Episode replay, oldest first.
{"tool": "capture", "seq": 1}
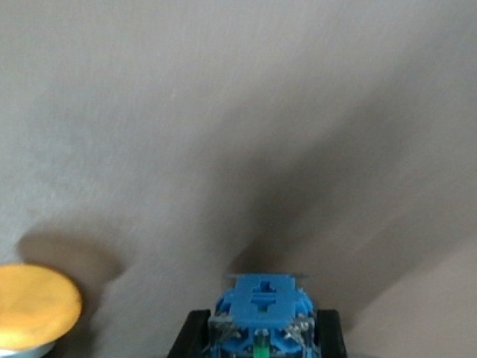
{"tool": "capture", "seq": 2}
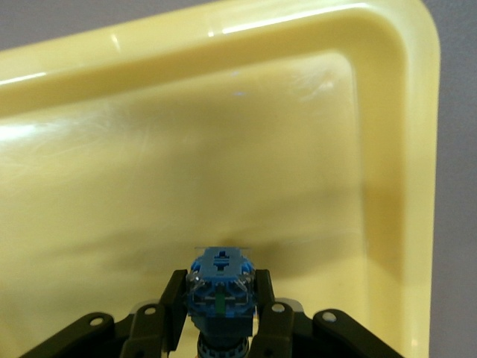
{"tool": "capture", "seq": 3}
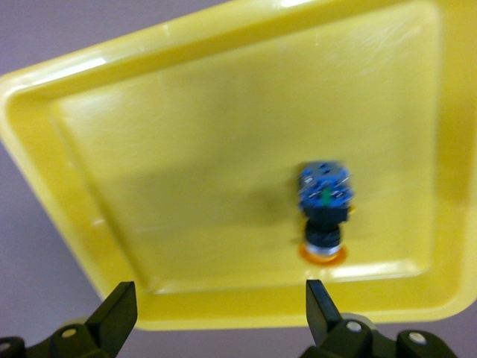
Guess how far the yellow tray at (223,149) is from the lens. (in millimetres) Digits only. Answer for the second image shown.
156
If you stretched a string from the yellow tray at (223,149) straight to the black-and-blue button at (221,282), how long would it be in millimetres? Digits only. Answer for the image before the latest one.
68
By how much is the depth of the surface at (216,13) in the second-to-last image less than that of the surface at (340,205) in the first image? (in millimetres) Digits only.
45
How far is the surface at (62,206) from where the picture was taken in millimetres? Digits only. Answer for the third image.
247
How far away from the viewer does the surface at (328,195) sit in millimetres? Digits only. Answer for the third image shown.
200
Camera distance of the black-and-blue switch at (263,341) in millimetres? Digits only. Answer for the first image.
141
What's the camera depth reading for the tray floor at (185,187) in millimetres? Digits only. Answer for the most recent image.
246
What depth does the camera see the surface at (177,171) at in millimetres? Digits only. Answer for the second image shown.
161
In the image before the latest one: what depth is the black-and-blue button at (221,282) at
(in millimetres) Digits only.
135
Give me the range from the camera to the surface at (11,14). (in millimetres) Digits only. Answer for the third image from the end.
152
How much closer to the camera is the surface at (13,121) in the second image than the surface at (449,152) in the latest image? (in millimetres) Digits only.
35
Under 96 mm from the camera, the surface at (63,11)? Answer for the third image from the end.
no
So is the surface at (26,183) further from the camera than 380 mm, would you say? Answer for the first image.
no
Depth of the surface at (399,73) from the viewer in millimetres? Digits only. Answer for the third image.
181
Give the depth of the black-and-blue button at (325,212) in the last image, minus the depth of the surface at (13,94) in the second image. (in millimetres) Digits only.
68
